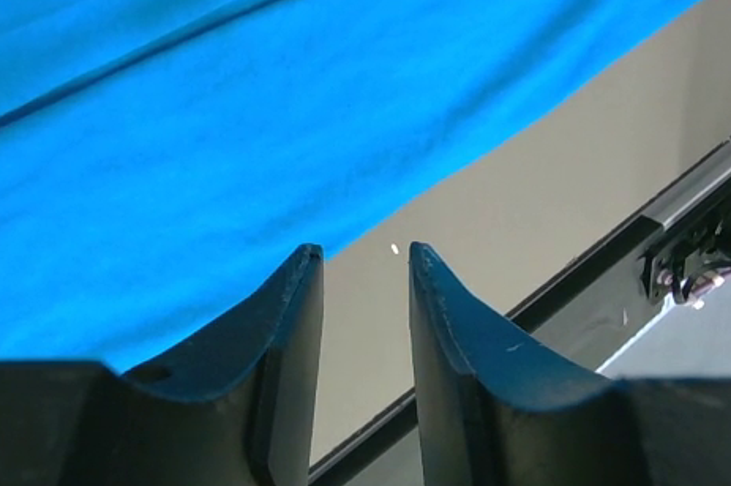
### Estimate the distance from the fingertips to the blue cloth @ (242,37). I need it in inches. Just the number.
3.9

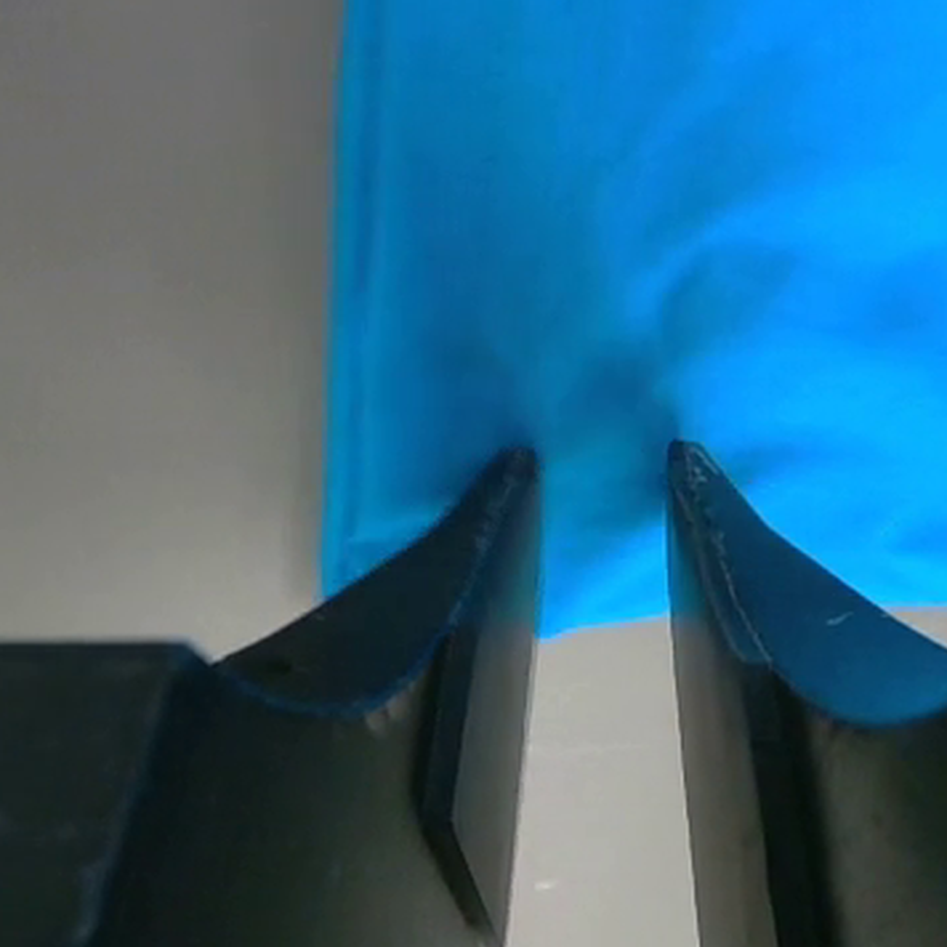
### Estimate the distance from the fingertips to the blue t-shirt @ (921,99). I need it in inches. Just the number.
2.6

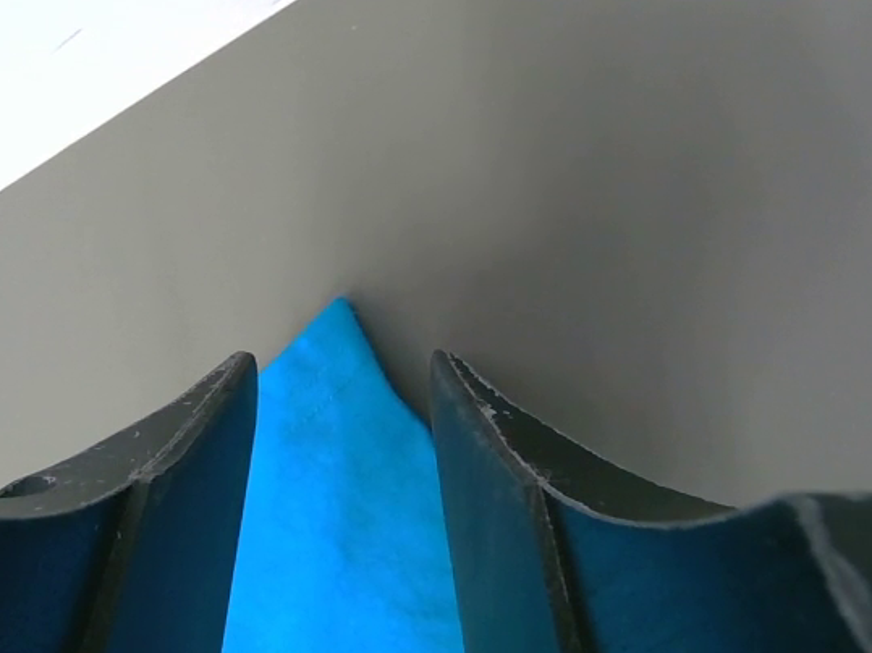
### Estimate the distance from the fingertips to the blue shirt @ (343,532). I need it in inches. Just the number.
1.9

